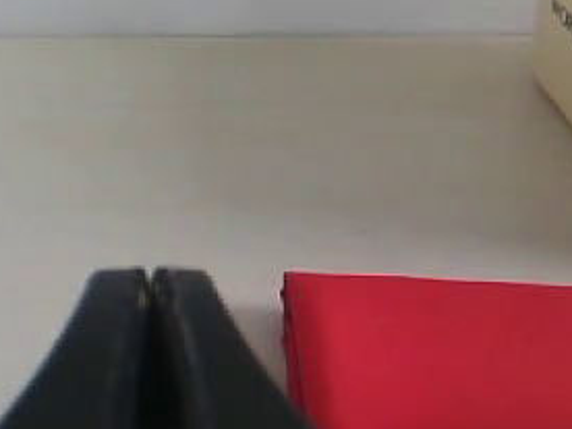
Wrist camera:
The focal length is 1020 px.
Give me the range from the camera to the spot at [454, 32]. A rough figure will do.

About 70 cm from the camera.

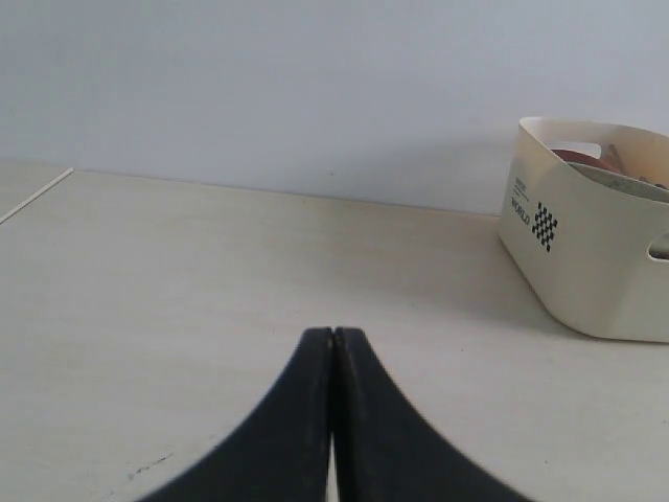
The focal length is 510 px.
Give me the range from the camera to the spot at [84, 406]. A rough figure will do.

About 34 cm from the camera.

